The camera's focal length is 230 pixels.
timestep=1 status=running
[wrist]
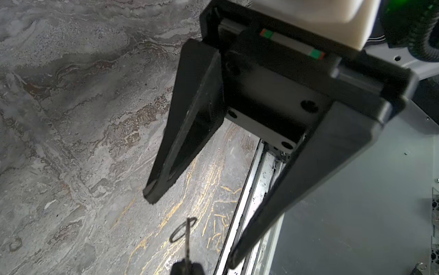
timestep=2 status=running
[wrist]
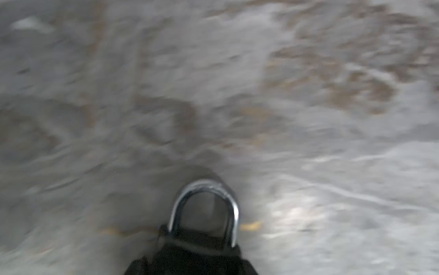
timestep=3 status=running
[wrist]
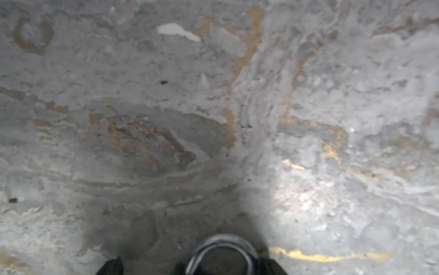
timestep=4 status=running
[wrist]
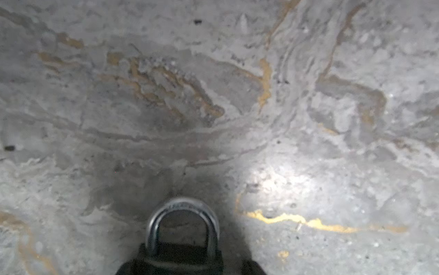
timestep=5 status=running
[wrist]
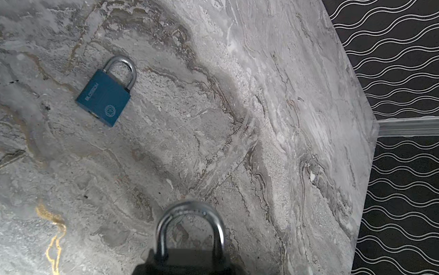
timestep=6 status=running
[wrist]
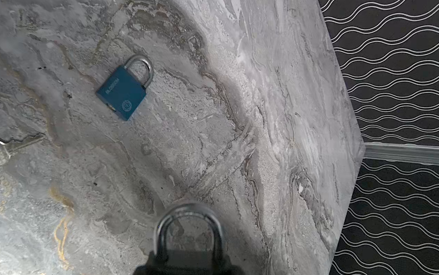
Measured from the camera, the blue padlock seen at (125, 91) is 8.4 in away.
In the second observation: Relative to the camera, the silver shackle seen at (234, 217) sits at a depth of 3.7 in.
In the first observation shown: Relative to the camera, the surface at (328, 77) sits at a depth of 4.2 in.
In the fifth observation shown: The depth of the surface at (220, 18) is 12.5 in.
